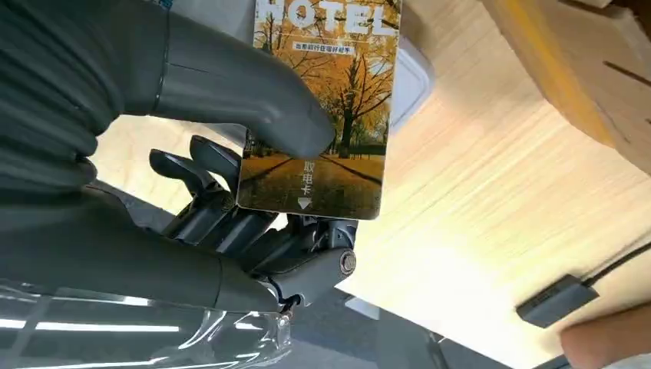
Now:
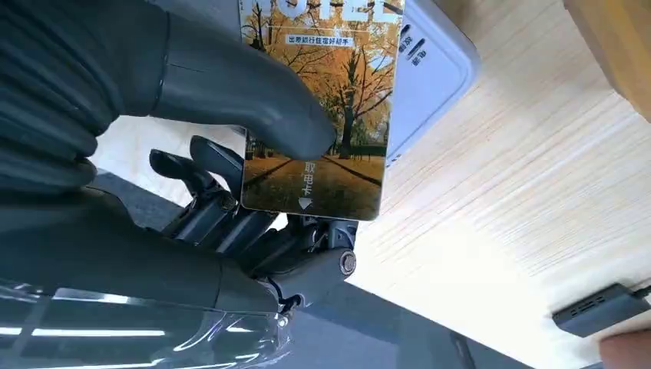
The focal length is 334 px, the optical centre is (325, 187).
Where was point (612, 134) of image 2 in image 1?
[548, 138]
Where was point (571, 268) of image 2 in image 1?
[527, 262]
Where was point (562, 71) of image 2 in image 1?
[503, 85]
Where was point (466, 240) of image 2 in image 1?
[434, 238]
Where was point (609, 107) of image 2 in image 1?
[543, 115]
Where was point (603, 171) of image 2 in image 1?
[545, 171]
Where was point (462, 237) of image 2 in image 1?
[431, 235]
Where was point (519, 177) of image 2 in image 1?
[476, 177]
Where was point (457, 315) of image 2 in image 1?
[431, 314]
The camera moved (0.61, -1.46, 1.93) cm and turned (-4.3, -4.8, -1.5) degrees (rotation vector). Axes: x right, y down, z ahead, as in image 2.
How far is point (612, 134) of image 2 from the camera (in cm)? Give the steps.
In image 1: (548, 138)
Lens distortion: small
Without the rotation = (548, 138) rotated by (4.3, 4.8, 1.5) degrees = (596, 115)
Shift in y = 115 - 134 = -19 px
Pixels from centre = 115 - 187 = -72 px
Depth = (focal length × move down - pixels from centre × move ahead) / shift = (334 × (-1.46) - (-72) × 1.93) / (-19) = (-487.64 - (-138.96)) / (-19) = -348.68 / (-19) = 18.4 cm
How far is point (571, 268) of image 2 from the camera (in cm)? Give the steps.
In image 1: (527, 262)
Lens distortion: small
Without the rotation = (527, 262) rotated by (4.3, 4.8, 1.5) degrees = (562, 245)
Shift in y = 245 - 268 = -23 px
Pixels from centre = 245 - 187 = 58 px
Depth = (focal length × move down - pixels from centre × move ahead) / shift = (334 × (-1.46) - 58 × 1.93) / (-23) = (-487.64 - 111.94) / (-23) = -599.58 / (-23) = 26.1 cm
